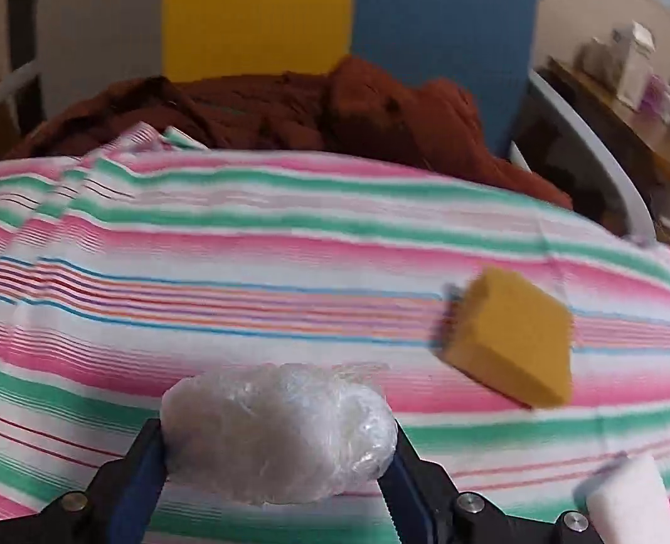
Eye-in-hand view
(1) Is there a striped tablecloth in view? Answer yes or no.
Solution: Yes
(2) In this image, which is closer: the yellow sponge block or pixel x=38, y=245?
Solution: The yellow sponge block
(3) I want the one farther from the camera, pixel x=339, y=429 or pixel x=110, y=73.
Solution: Pixel x=110, y=73
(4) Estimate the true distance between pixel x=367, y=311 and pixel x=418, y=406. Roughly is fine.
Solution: About 59 millimetres
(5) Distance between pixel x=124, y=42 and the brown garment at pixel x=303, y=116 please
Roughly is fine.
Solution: About 495 millimetres
